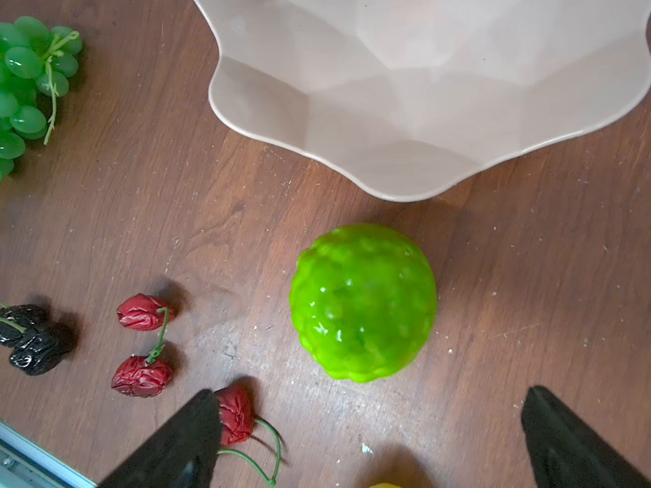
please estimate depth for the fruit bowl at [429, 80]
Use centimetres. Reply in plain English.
The camera is separated from the fruit bowl by 21.0 centimeters.

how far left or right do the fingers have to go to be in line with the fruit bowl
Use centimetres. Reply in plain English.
The off-center distance of the fruit bowl from the gripper centerline is 3.9 centimeters right.

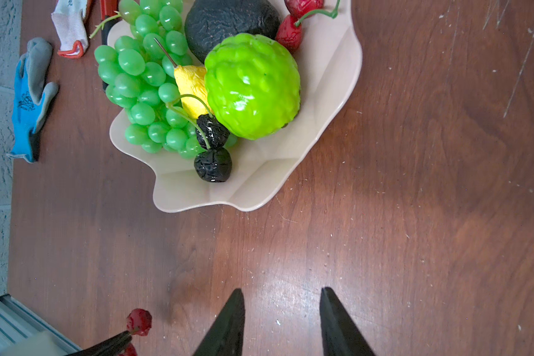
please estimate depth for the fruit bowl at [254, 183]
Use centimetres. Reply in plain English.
The camera is separated from the fruit bowl at [254, 183] by 16.7 centimeters.

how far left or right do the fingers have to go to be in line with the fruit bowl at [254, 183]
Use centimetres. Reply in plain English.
The off-center distance of the fruit bowl at [254, 183] from the gripper centerline is 2.1 centimeters left.

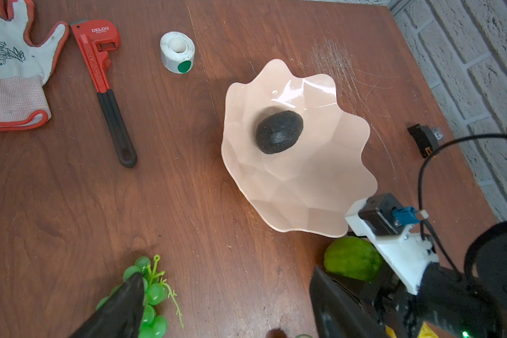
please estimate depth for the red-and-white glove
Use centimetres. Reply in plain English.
The camera is separated from the red-and-white glove by 26.7 centimeters.

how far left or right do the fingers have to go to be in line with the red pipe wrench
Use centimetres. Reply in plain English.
The off-center distance of the red pipe wrench from the gripper centerline is 18.4 centimeters left.

